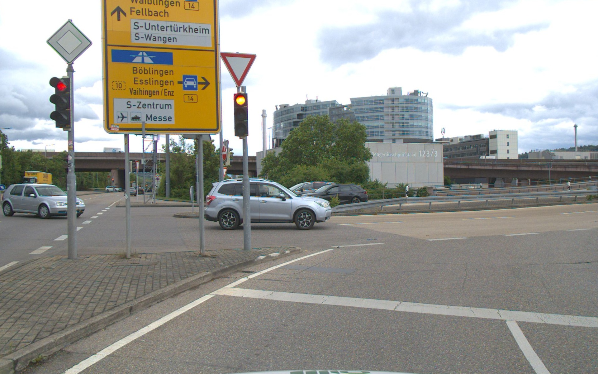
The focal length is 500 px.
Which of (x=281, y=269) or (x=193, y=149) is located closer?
(x=281, y=269)

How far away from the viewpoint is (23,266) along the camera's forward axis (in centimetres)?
871

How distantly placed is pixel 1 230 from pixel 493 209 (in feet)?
76.6

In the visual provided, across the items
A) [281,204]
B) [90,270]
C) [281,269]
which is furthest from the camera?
[281,204]

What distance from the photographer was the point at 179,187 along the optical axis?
64.0m

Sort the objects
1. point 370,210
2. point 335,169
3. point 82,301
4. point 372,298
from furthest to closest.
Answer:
point 335,169, point 370,210, point 372,298, point 82,301

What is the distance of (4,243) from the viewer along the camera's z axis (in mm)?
13367

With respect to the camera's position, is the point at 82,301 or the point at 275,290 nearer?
the point at 82,301

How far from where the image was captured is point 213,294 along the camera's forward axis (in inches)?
266

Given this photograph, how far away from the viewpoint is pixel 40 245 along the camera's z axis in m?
12.9

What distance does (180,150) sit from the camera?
63789mm

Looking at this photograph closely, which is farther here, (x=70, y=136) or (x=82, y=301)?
(x=70, y=136)

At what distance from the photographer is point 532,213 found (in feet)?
80.7

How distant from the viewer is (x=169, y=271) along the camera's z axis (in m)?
8.12

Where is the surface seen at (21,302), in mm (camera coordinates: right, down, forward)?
(-3272, 1309, 5815)

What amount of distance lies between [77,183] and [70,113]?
1.29 m

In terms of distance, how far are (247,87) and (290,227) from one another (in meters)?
7.48

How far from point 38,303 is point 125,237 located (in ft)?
32.0

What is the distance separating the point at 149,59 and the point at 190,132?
1560 millimetres

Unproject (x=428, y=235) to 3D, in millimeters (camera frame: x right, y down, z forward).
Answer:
(3725, 1478, 15057)

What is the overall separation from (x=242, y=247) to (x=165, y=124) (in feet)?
13.3

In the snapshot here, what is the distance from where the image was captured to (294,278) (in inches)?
320

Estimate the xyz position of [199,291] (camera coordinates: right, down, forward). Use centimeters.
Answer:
(-148, 145, 714)
